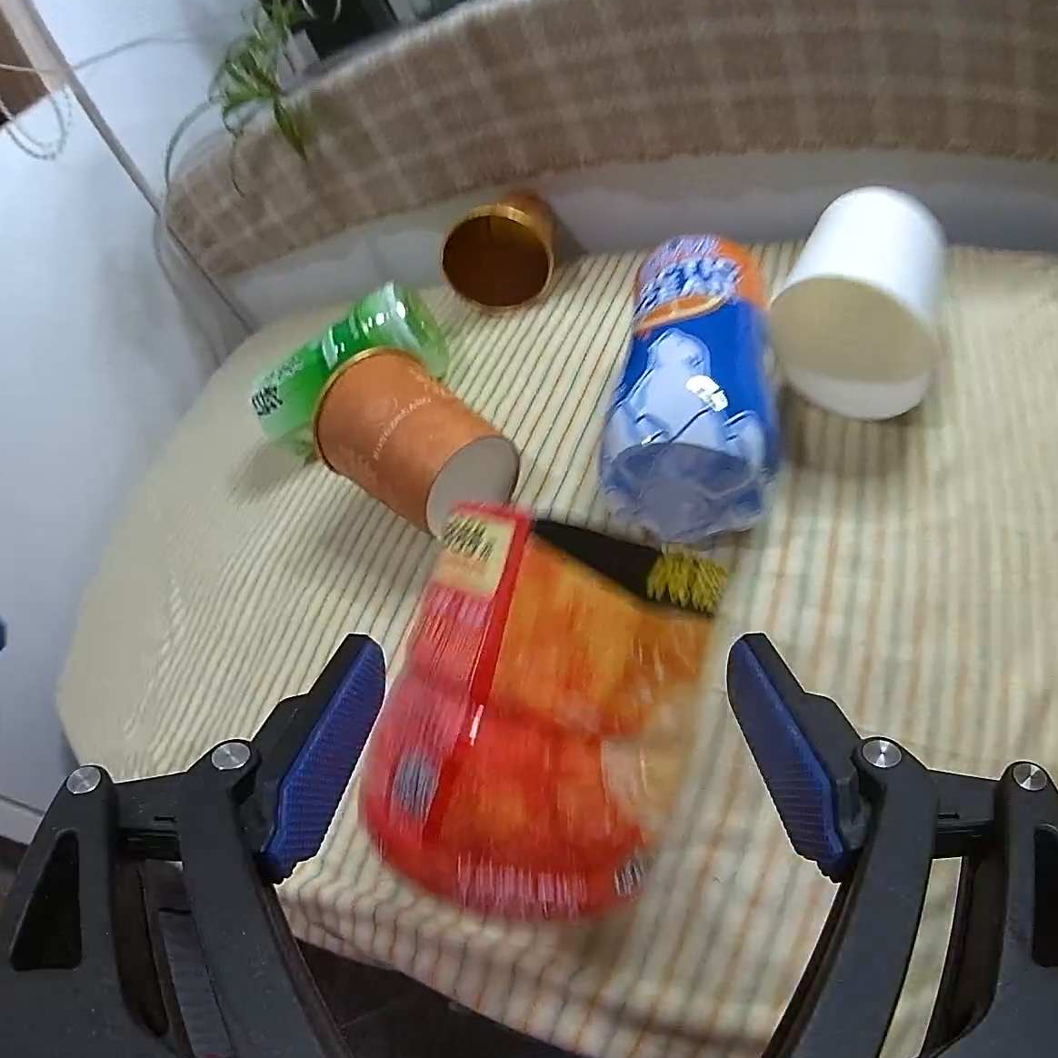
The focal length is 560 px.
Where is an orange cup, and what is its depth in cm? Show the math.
Location: (393, 428)
Edges: (371, 494), (456, 397)
Apparent size = √((456 − 371)² + (494 − 397)²) = 129 px
True size ≈ 5.6 cm
Distance from the camera = focal length × true size / apparent size = 560 × 5.6 / 129 = 24.3 cm
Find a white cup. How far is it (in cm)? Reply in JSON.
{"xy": [852, 317], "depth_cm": 17.9}
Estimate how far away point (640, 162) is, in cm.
30.9
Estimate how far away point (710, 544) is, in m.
0.208
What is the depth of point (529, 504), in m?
0.251
